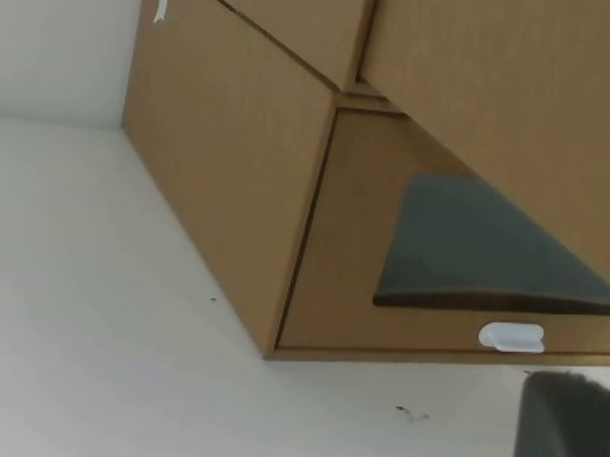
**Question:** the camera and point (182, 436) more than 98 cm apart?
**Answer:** no

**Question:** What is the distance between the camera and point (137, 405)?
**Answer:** roughly 40.6 cm

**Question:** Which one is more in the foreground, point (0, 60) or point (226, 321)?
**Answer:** point (226, 321)

